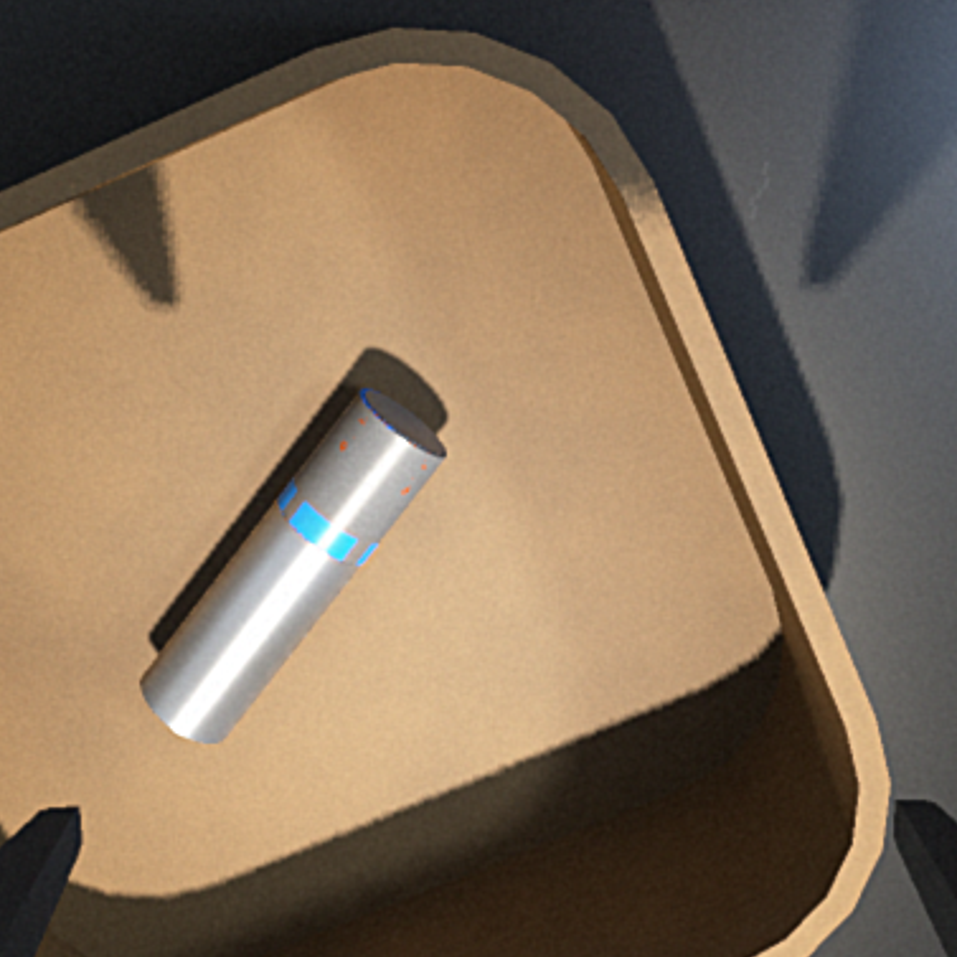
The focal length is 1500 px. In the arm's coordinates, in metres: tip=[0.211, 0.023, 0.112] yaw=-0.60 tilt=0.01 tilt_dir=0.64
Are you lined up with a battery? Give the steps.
Battery: pixel (290, 567)
Going straight down, the gripper lands at: (482, 541)
Offset right in the picture ≈ -0.031 m
Offset up in the picture ≈ 0.003 m
Picture right, in the arm's axes = (cos(yaw), sin(yaw)) = (cos(-0.60), sin(-0.60)) = (0.825, -0.565)
Picture up, in the arm's axes = (-sin(yaw), cos(yaw)) = (0.565, 0.825)
Move = offset right · picture right + offset up · picture up = -0.031 · (0.825, -0.565) + 0.003 · (0.565, 0.825) = (-0.024, 0.020) m
Goal = tip + move = (0.211, 0.023) + (-0.024, 0.020) = (0.187, 0.043) m
Distance to move = √((-0.024)² + 0.020²) = 0.031 m
Lined up (within 0.02 m)? 0.031 ≥ 0.02, so no
